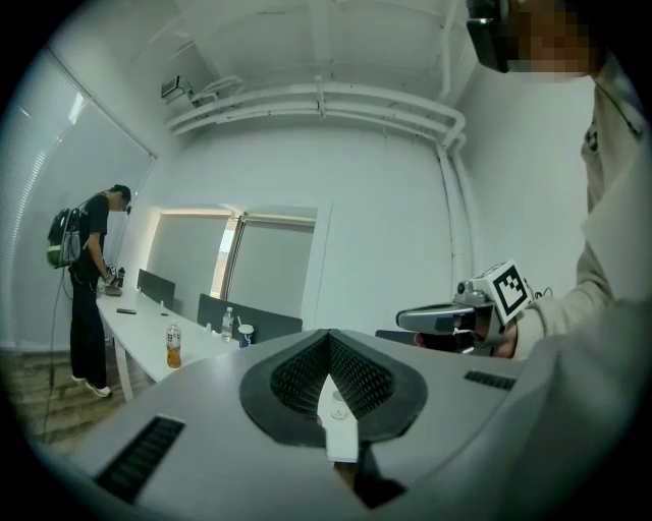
Looking at this photo, is the spot at pixel 457,304 farther from the camera than the spot at pixel 289,252? Answer yes or no. no
What's the distance to the spot at pixel 258,187 from the camera position? 118.6 centimeters
Give me the range from the camera to the spot at pixel 269,287. 119.2 centimeters
Quick sanity check: the spot at pixel 214,276 more than 200 centimeters out from the camera? Answer yes or no. no
The spot at pixel 457,304 and the spot at pixel 289,252: distance? 118.2 centimeters
whats closer to the camera the spot at pixel 425,185 or the spot at pixel 384,309 the spot at pixel 384,309
